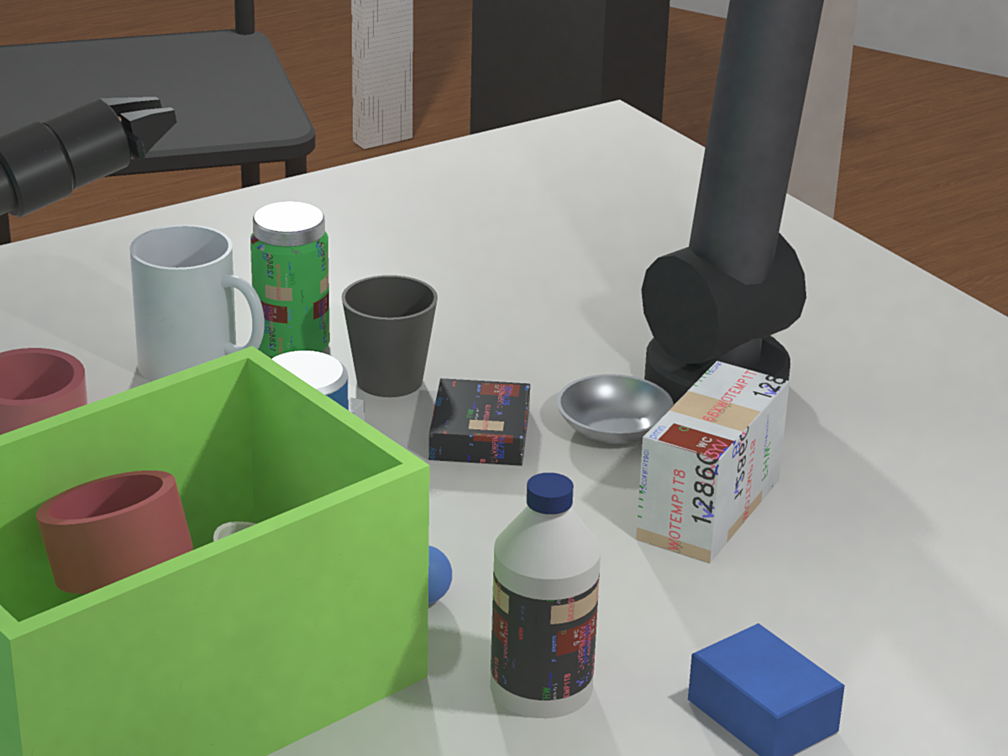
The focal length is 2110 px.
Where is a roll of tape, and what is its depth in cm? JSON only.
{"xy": [115, 534], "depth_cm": 133.5}
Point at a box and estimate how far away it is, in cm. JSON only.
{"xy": [711, 460], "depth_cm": 152.2}
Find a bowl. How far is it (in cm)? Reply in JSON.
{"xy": [613, 406], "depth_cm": 174.9}
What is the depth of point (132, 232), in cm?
202.4
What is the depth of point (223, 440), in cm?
148.6
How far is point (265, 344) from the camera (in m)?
1.806
